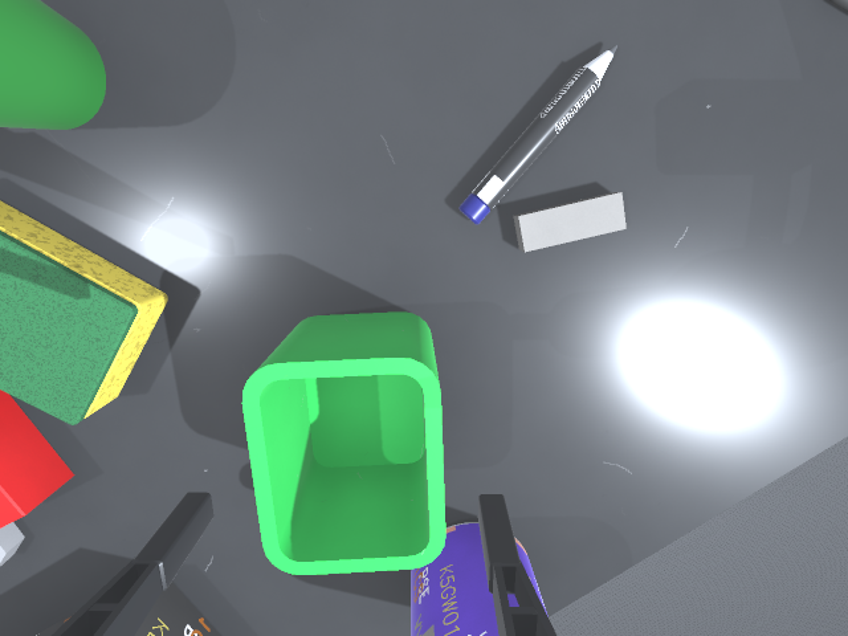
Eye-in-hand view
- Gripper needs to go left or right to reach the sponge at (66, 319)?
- Left.
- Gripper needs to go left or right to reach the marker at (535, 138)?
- Right.
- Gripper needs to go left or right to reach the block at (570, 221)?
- Right.
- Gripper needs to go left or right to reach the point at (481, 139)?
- Right.
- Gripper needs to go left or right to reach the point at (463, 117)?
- Right.
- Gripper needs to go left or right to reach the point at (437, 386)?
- Right.
